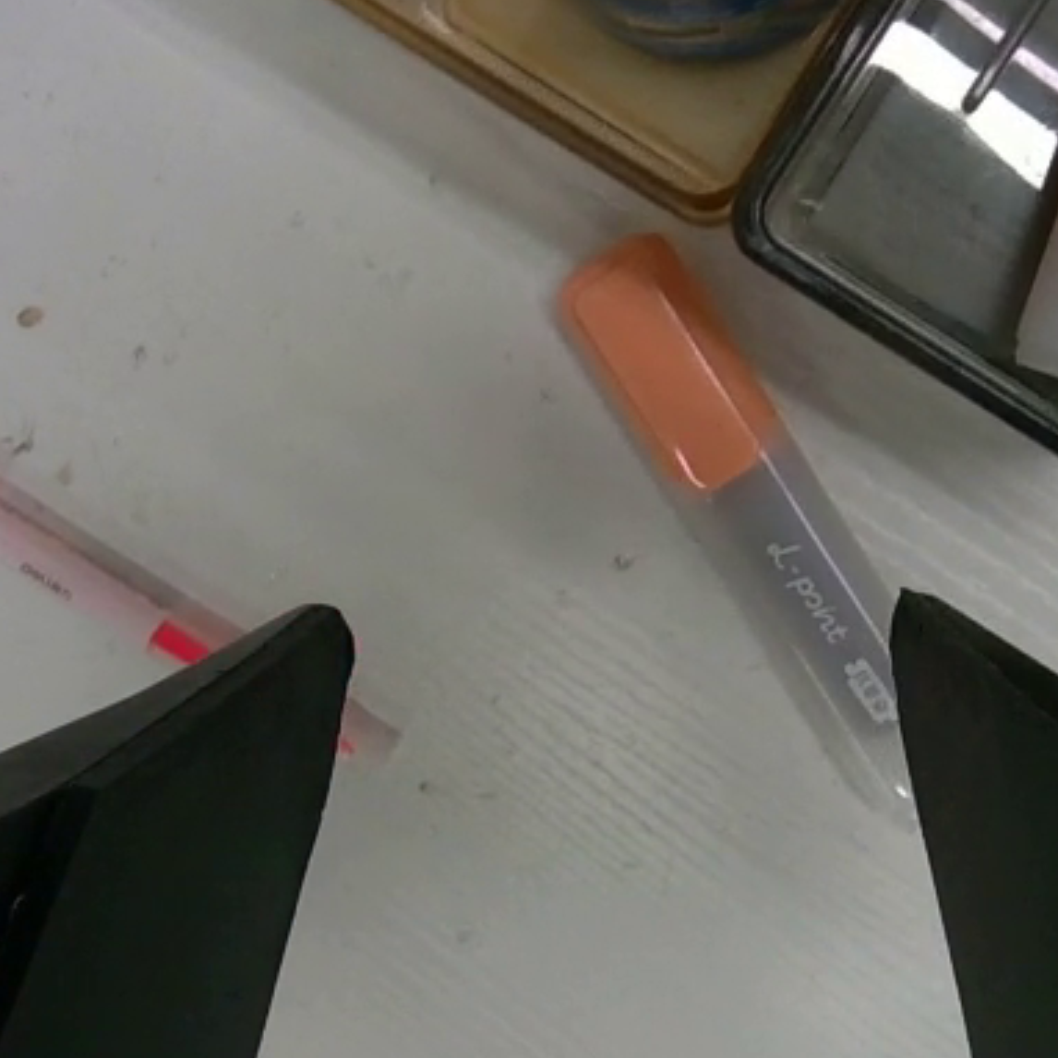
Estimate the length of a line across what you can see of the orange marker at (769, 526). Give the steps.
True size ≈ 2.4 cm
Endpoints: (717, 560), (823, 493)
Size in pixels = √((823 - 717)² + (560 - 493)²) = 125 px
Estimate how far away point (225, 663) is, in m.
0.117
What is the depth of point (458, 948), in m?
0.228
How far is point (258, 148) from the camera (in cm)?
20.6
